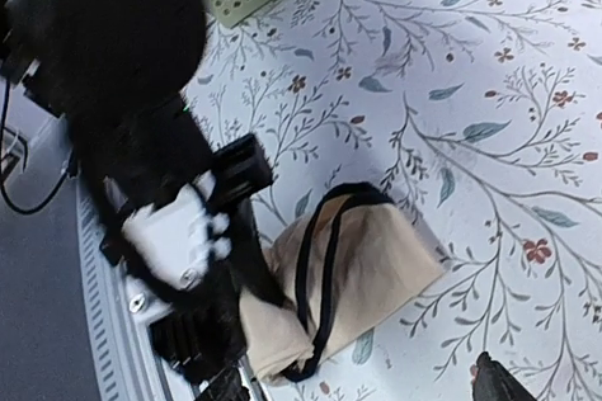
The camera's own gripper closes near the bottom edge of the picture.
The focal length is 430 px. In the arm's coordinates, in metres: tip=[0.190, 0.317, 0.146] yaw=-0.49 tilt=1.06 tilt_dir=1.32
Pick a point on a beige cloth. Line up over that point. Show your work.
Beige cloth: at (382, 269)
Where the gripper would land: (467, 394)
Error right in the image ≈ -0.045 m
Error up in the image ≈ 0.079 m
Image right, in the arm's axes = (cos(yaw), sin(yaw)) = (cos(-0.49), sin(-0.49)) = (0.882, -0.471)
Image up, in the arm's axes = (-sin(yaw), cos(yaw)) = (0.471, 0.882)
Move = error right × image right + error up × image up = -0.045 × (0.882, -0.471) + 0.079 × (0.471, 0.882) = (-0.002, 0.091) m
Goal = tip + move = (0.190, 0.317) + (-0.002, 0.091) = (0.188, 0.408) m
Length of the move = √((-0.002)² + 0.091²) = 0.091 m
Already lined up (within 0.02 m)? 0.091 ≥ 0.02, so no
